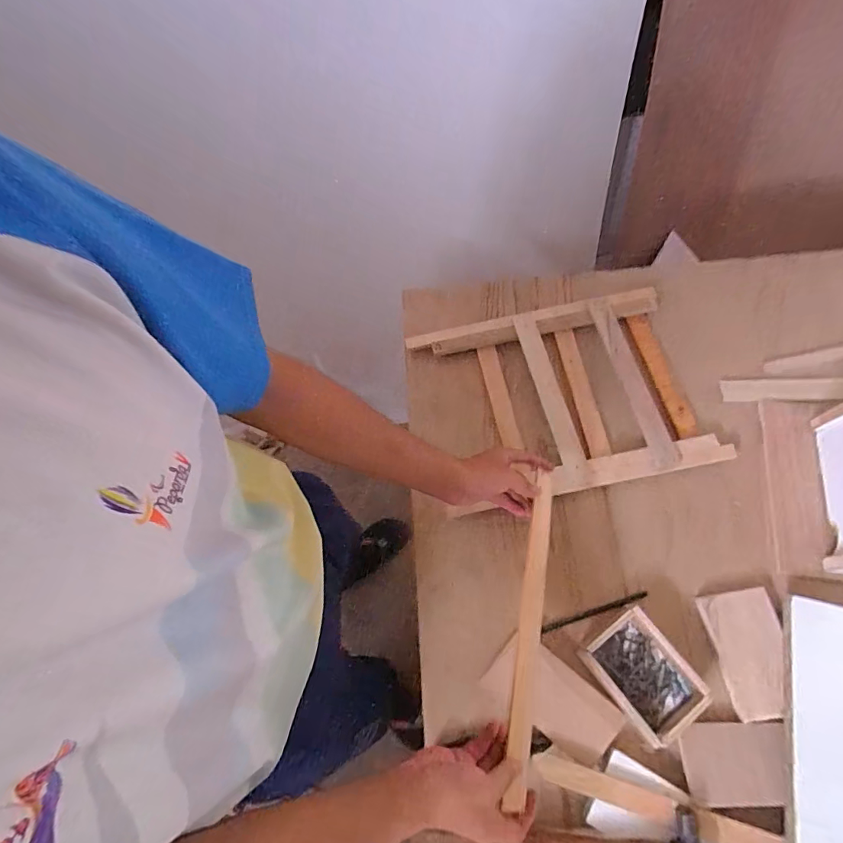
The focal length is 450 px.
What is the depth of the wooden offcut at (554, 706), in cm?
57.9
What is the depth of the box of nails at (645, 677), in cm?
57.9
